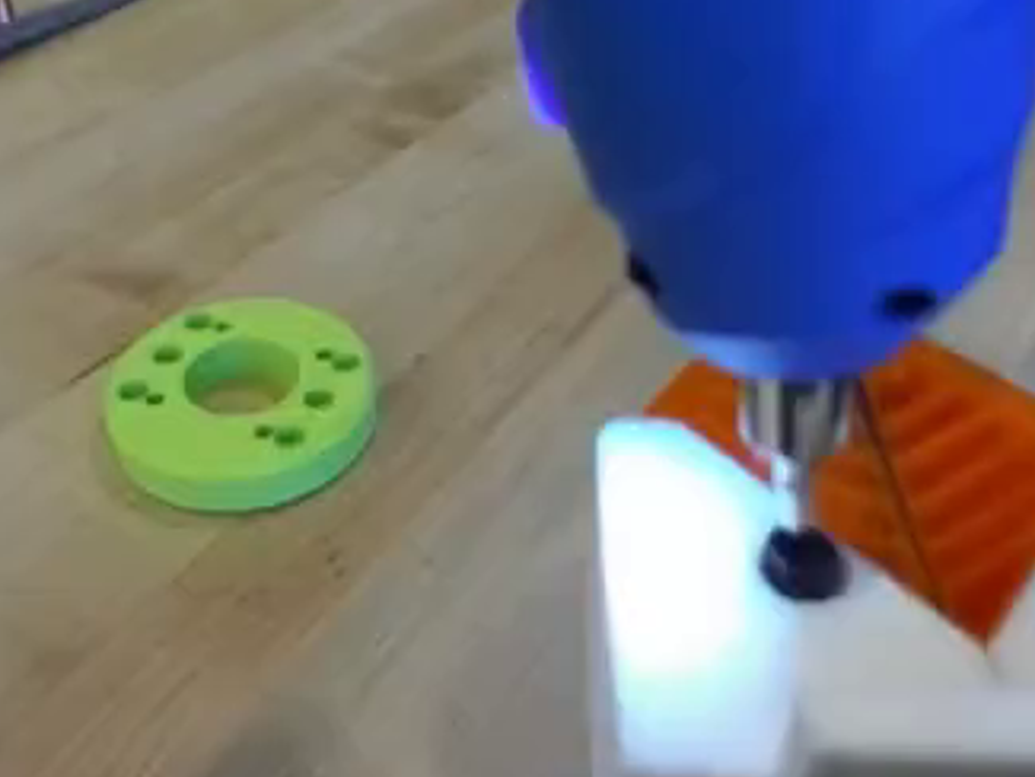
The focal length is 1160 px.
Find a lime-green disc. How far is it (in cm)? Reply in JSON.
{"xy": [240, 409], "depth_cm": 40.0}
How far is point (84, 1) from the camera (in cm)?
64.5
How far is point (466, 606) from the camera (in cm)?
34.3
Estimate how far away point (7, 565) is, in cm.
34.8
